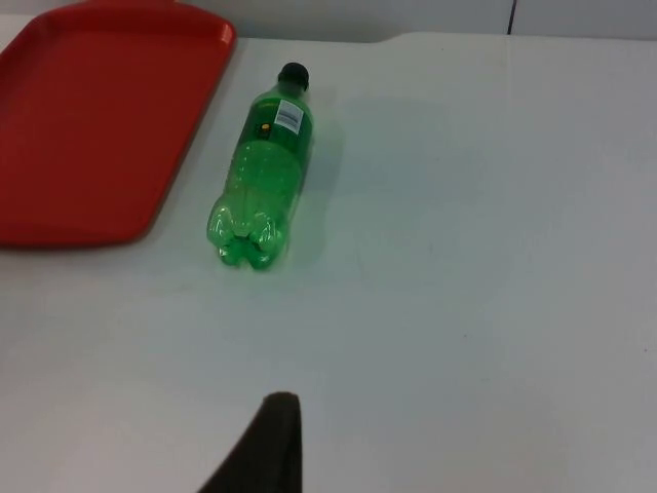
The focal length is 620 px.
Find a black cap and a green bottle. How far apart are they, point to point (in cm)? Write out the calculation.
Black cap: at (295, 74), depth ≈ 62.3 cm
Green bottle: at (249, 216), depth ≈ 48.3 cm
Gap in the image plane ≈ 15.4 cm
Depth gap = 62.3 − 48.3 = 14.0 cm
Distance = √(gap in the image plane² + depth gap²) = √(15.4² + 14.0²) = 20.8 cm
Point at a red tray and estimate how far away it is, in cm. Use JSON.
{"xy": [108, 81], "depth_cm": 68.5}
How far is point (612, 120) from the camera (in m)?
0.614
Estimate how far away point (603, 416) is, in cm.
41.7
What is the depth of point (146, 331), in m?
0.474
